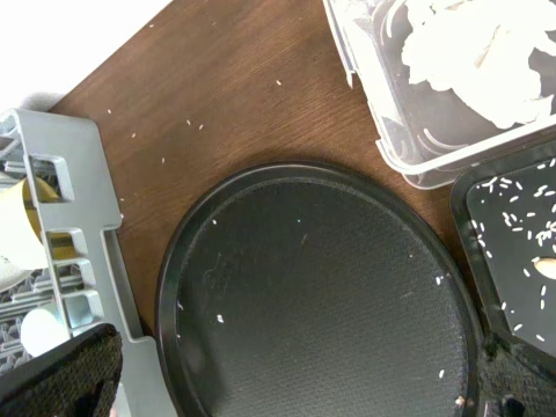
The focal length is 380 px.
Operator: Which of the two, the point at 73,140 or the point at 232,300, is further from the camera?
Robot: point at 73,140
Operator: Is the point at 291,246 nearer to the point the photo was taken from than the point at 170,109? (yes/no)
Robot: yes
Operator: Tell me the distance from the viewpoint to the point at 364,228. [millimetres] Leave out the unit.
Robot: 346
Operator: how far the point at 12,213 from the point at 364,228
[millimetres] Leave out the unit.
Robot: 391
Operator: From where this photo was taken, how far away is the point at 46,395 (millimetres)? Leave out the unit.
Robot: 71
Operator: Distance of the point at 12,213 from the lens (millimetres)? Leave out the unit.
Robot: 437
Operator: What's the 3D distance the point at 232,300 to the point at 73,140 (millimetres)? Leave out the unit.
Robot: 309
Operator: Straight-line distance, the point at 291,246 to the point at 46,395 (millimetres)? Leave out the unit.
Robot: 320
